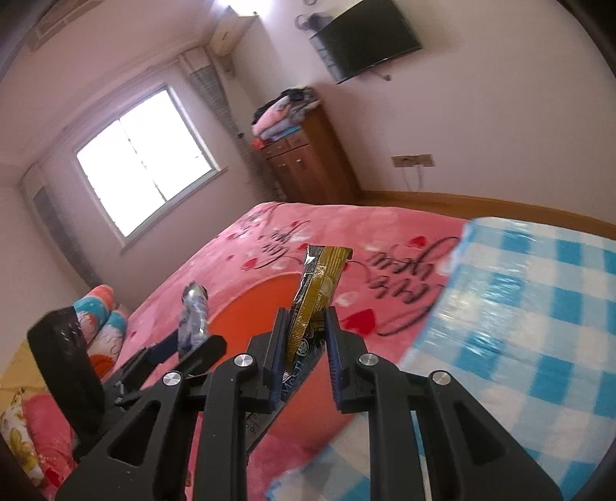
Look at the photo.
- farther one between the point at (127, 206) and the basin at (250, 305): the point at (127, 206)
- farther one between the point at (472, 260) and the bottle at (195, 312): the point at (472, 260)
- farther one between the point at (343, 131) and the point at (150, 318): the point at (343, 131)
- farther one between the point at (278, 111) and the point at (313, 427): the point at (278, 111)
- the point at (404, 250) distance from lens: 23.7 inches
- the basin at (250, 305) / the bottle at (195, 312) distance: 7.2 inches
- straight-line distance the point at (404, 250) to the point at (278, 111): 60.0 inches
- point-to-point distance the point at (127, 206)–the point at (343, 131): 94.9 inches
